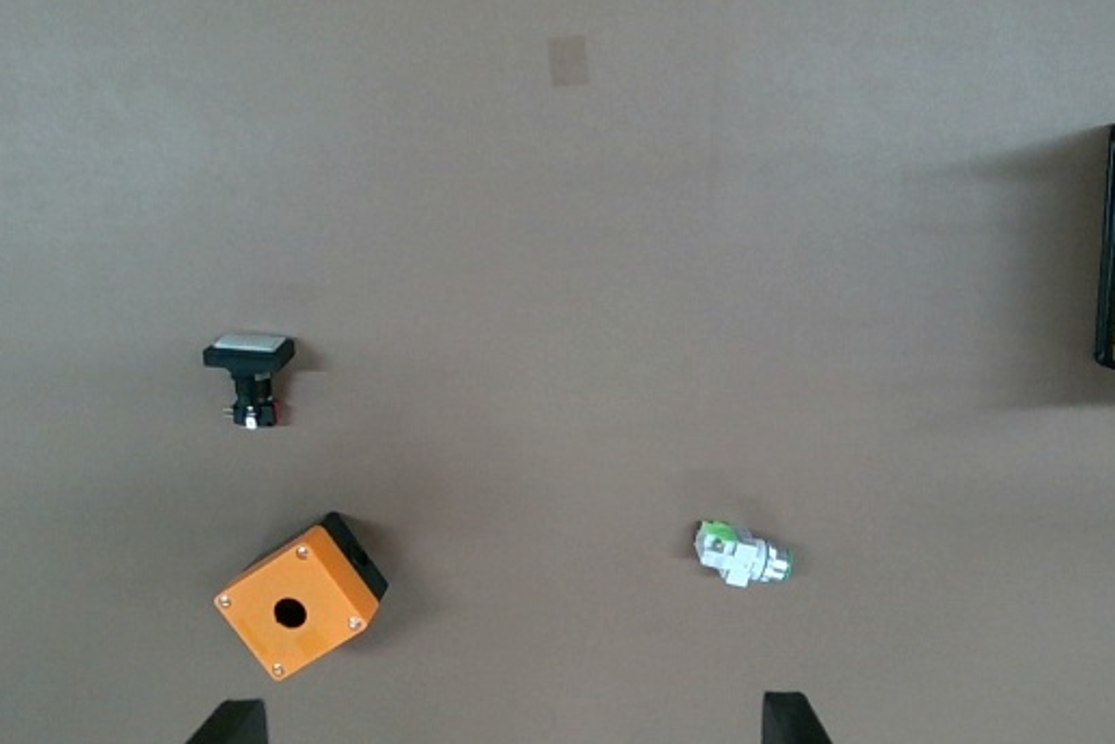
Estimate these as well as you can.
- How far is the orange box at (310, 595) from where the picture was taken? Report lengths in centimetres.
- 54 centimetres
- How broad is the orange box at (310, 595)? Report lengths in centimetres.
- 10 centimetres
